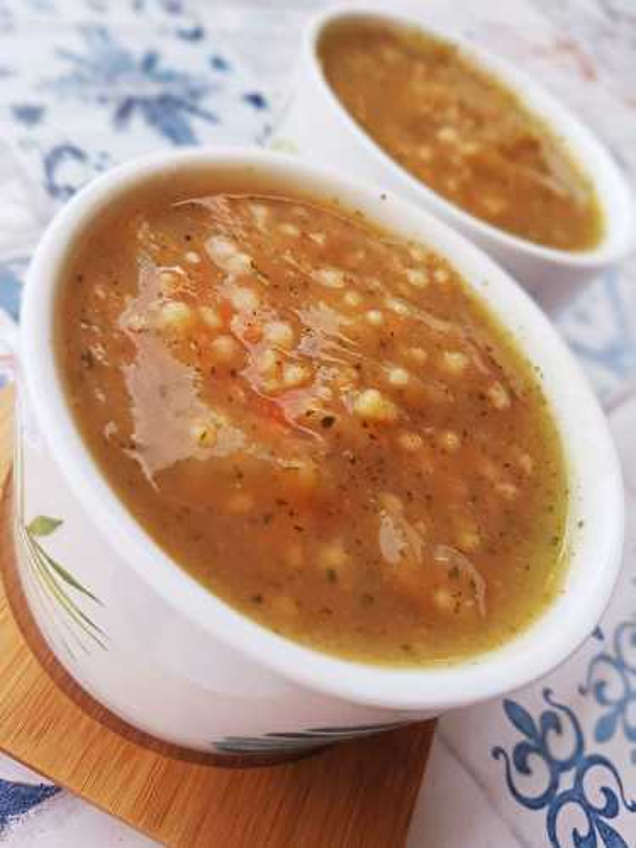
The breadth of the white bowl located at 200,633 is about 4.3 inches.
